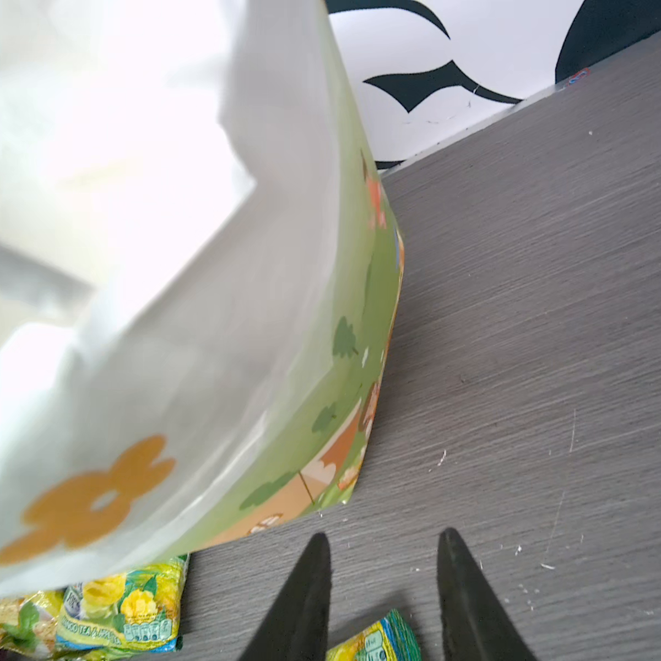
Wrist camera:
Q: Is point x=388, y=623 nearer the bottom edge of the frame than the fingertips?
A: Yes.
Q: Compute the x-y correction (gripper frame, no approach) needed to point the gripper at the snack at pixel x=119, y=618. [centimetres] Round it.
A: 21 centimetres to the left, 23 centimetres down.
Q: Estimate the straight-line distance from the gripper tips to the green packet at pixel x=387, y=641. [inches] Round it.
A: About 7 inches.
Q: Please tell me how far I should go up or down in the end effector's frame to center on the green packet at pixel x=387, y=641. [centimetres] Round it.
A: 17 centimetres down.
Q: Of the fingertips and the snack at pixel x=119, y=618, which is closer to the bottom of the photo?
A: The snack at pixel x=119, y=618.
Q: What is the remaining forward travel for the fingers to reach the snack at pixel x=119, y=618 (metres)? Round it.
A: About 0.11 metres.
